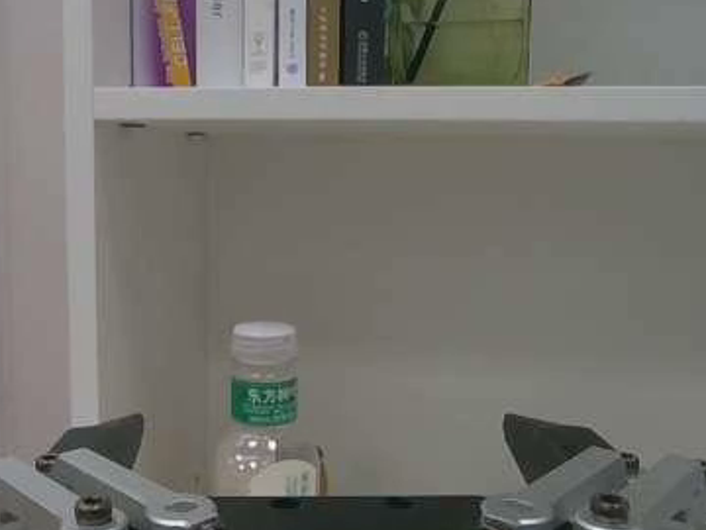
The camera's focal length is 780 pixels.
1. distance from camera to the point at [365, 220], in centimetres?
66.0
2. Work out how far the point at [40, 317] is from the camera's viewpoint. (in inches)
27.7
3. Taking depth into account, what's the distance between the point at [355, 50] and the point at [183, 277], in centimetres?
24.4
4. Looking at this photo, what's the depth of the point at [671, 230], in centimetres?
64.2
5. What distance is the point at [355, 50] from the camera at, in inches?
18.2
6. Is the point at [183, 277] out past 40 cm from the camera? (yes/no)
yes
